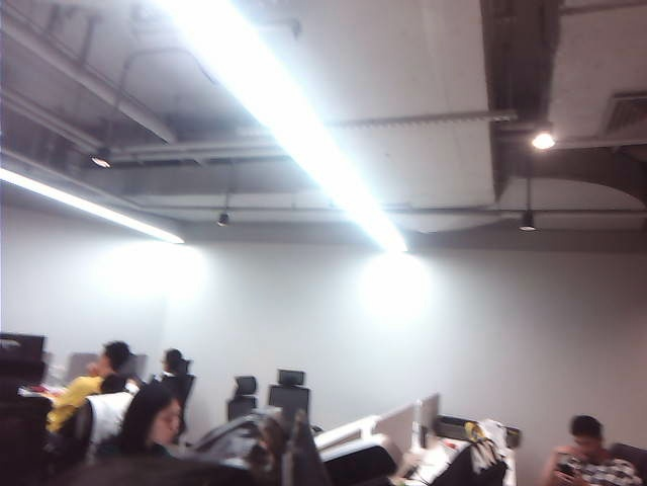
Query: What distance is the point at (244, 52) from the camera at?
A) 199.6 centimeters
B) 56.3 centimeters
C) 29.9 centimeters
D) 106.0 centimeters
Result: A)
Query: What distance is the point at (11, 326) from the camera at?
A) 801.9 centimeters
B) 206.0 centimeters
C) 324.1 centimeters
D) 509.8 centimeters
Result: D)
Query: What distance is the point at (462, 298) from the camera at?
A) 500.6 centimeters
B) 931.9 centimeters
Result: A)
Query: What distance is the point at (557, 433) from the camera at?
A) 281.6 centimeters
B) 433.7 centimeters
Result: B)
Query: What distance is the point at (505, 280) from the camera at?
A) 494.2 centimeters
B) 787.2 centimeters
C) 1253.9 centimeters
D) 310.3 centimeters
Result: A)
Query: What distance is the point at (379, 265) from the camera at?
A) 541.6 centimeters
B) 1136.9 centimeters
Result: A)
